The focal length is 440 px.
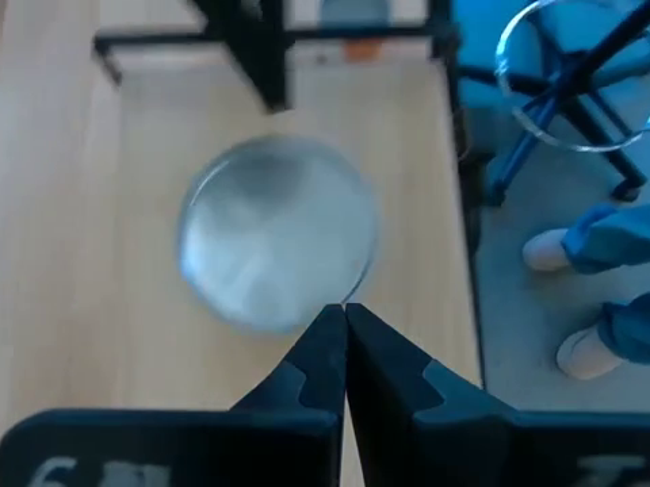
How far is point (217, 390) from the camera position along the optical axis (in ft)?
0.744

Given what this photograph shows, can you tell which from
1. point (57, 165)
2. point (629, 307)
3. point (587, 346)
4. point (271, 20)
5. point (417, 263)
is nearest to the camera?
point (271, 20)

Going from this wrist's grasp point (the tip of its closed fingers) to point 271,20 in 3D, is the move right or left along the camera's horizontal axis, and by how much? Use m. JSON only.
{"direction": "left", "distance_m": 0.021}

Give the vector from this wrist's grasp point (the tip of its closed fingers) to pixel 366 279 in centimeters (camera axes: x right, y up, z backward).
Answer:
(1.9, 0.0, -13.6)

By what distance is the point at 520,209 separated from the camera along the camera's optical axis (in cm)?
127.7

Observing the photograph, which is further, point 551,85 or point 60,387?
point 551,85

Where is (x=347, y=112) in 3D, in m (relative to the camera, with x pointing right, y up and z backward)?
(0.013, 0.078, -0.265)

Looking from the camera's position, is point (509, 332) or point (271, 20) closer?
point (271, 20)

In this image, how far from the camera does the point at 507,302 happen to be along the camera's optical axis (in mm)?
1215

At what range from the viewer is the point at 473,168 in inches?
14.79

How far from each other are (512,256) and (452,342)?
109.7 cm

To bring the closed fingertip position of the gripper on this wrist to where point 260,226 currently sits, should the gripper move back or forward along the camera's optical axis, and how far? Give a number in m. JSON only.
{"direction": "forward", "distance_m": 0.106}

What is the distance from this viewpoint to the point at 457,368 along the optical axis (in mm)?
240

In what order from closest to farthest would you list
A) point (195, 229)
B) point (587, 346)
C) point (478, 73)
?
point (195, 229)
point (587, 346)
point (478, 73)

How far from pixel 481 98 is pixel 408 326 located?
49.58 inches

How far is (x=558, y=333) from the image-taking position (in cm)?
120.7

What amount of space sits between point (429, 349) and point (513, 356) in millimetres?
1069

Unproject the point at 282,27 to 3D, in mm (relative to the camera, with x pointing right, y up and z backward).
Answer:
(-14, 72, -145)

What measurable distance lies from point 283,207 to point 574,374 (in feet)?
3.911

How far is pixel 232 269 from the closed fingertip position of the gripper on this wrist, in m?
0.111

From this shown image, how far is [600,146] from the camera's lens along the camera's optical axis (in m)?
1.232

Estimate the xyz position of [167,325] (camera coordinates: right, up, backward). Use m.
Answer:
(-0.086, -0.044, -0.231)

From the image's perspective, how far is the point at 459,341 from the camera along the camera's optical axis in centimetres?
24.3

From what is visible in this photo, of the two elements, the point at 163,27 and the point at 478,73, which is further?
the point at 478,73

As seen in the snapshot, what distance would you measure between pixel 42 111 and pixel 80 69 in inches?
2.17

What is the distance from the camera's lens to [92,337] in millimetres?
367

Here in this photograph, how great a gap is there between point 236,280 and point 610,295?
132.2 cm
